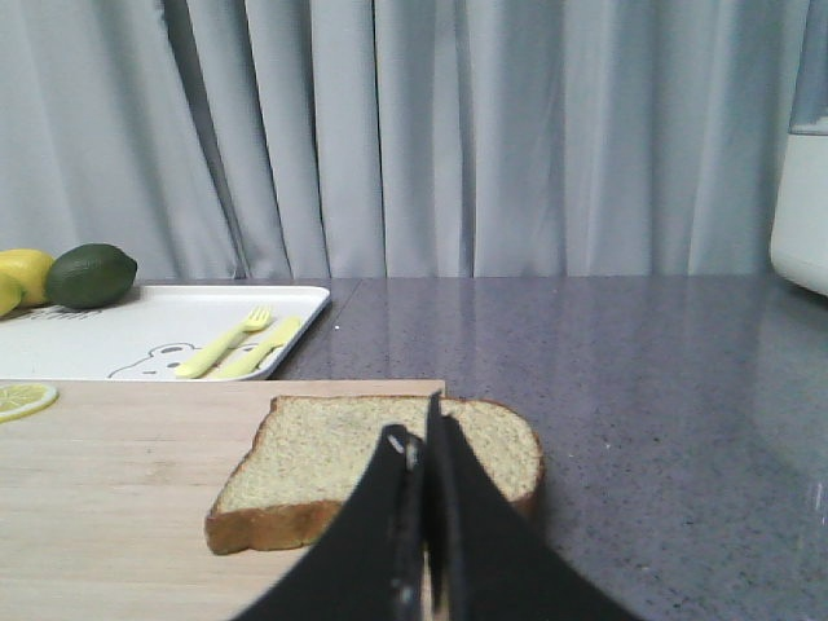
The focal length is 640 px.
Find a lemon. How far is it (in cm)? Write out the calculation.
Location: (27, 265)
Opposite edges: (27, 249), (27, 305)
Apparent size = 305 - 249 = 56 px
Actual size: about 5.9 cm
Distance = focal length * actual size / apparent size = 640 * 5.9 / 56 = 67.4 cm
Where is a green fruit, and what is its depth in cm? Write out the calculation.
Location: (91, 277)
Opposite edges: (91, 243), (91, 307)
Apparent size = 307 - 243 = 64 px
Actual size: about 6.6 cm
Distance = focal length * actual size / apparent size = 640 * 6.6 / 64 = 66.0 cm
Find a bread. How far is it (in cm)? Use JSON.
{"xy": [315, 443], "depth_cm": 31.3}
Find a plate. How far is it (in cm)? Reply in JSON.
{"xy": [133, 339], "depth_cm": 57.4}
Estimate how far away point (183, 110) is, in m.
0.732
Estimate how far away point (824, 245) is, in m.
0.578
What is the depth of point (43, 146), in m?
0.777
